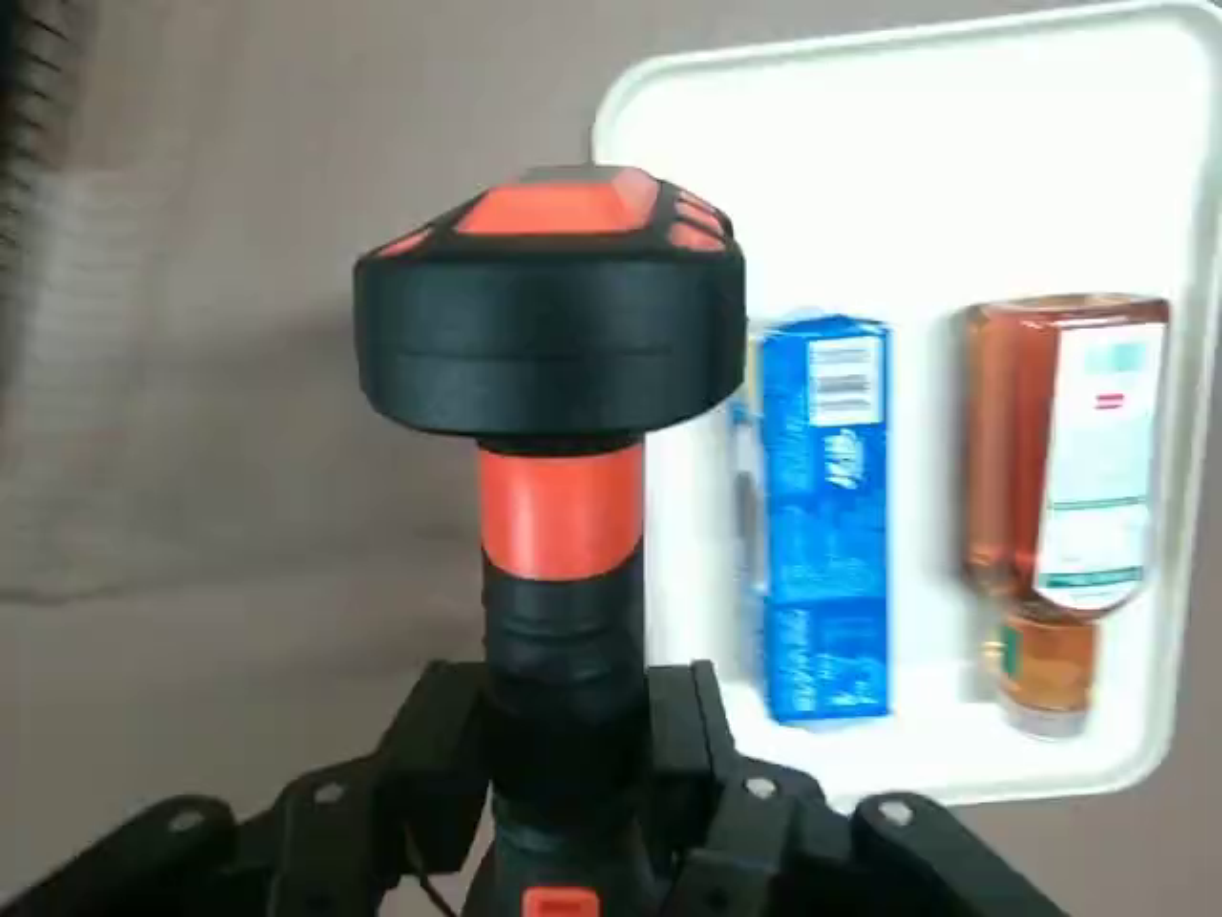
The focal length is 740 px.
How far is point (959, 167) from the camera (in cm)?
31.8
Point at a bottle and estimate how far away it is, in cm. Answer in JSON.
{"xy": [1098, 449], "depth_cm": 29.0}
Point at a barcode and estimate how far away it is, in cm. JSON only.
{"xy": [844, 383], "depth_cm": 28.8}
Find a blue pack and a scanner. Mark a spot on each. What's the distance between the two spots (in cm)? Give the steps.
Blue pack: at (825, 554), depth ≈ 30.8 cm
Scanner: at (556, 325), depth ≈ 8.5 cm
Gap in the image plane ≈ 10.8 cm
Depth gap = 30.8 - 8.5 = 22.3 cm
Total distance = √(gap in the image plane² + depth gap²) = √(10.8² + 22.3²) = 24.8 cm
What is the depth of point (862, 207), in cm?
32.3
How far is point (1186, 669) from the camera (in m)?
0.382
